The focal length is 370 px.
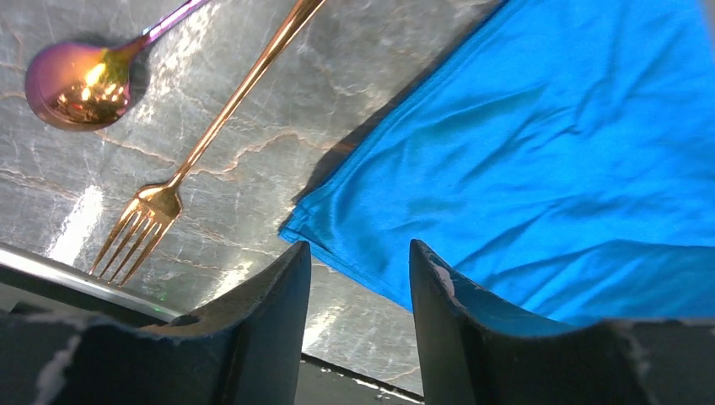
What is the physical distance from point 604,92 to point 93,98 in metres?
0.262

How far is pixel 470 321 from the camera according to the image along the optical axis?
0.235 feet

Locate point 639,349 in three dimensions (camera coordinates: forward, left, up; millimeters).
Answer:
(32, -24, -13)

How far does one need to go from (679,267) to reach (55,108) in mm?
442

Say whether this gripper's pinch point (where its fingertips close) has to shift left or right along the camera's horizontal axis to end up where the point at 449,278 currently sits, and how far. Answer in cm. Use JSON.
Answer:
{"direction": "right", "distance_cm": 2.6}

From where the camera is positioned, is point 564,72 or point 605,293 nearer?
point 564,72

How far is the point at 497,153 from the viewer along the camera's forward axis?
0.218 m

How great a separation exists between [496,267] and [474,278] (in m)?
0.018

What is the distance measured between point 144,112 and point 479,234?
0.209 meters

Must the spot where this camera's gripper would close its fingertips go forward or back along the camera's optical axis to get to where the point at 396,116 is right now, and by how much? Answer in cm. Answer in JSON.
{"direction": "forward", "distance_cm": 4.5}

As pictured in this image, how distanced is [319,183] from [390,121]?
53 millimetres

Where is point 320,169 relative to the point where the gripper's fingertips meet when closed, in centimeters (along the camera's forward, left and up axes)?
(5.4, 2.2, 3.8)

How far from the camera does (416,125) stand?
0.199 m

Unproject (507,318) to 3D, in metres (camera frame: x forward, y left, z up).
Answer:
(0.074, -0.029, -0.023)

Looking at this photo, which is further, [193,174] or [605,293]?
[605,293]

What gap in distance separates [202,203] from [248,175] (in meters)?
0.031

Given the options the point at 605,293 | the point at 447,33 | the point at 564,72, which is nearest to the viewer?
the point at 447,33

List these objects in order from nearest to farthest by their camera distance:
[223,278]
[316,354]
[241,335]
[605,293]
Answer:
[241,335] → [223,278] → [316,354] → [605,293]

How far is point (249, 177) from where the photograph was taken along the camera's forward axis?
0.199 m

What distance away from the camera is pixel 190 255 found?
0.719ft

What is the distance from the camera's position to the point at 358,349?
0.293 m

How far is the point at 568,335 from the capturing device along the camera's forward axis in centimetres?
4.0

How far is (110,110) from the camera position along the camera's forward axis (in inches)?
6.41

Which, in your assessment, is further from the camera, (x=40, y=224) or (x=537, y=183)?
(x=537, y=183)

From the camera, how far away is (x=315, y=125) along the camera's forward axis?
190 millimetres

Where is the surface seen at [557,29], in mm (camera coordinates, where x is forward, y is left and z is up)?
(185, -99, 89)

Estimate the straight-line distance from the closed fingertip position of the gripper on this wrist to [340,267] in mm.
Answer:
98
